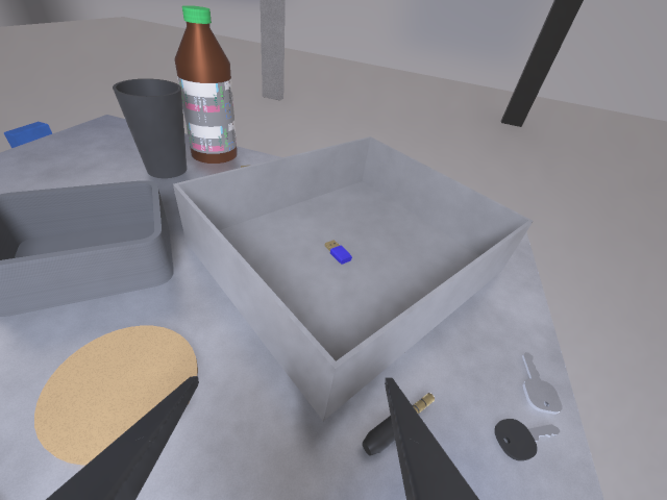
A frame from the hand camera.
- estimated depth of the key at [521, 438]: 221 millimetres
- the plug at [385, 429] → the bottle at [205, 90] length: 413 millimetres
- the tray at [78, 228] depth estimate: 321 millimetres
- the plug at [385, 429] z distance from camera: 205 millimetres
